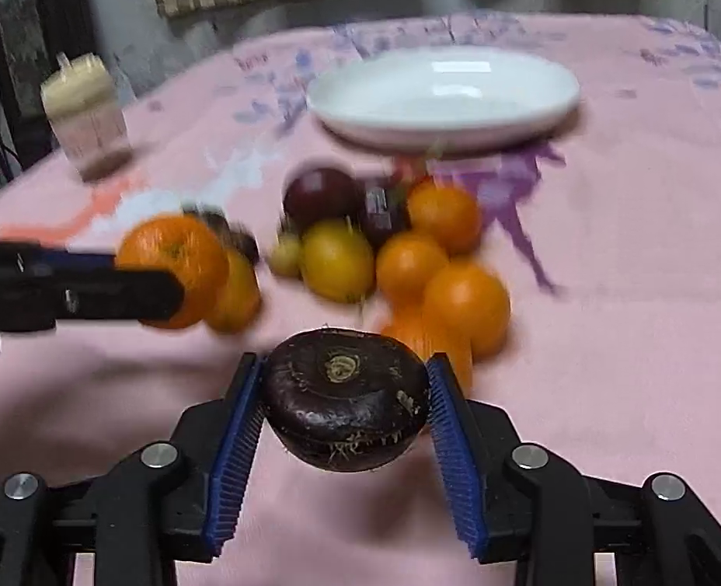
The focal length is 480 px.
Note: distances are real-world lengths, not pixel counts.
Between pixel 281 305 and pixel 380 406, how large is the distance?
0.488 feet

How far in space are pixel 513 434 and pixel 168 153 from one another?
1.514 feet

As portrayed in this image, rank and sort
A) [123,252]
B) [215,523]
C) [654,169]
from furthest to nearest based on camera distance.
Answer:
[654,169] > [123,252] > [215,523]

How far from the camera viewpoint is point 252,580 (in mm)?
127

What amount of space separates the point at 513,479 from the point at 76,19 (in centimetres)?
190.1

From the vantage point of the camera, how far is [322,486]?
0.16m

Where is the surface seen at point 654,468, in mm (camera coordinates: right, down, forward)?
(104, 65, 139)

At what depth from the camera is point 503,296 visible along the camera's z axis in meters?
0.19

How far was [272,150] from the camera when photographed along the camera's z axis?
16.34 inches

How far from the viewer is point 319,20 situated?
4.042ft

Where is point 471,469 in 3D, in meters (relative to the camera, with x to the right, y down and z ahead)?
(0.020, 0.032, 0.081)

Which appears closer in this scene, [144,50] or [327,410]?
[327,410]

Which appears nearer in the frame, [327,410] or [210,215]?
[327,410]

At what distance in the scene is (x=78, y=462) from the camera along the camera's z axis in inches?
6.90

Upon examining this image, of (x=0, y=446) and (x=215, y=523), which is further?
(x=0, y=446)

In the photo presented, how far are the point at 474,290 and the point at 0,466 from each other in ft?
0.77

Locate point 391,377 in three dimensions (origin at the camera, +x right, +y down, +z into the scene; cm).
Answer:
(0.7, 2.0, 11.1)

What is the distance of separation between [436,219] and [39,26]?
1817mm

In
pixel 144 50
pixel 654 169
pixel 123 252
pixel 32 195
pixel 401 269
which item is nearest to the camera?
pixel 123 252

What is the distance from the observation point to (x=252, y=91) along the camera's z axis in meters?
0.58

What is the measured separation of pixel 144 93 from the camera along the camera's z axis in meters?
1.28

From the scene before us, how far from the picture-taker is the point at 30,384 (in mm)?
218

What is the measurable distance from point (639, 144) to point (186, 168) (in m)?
0.40
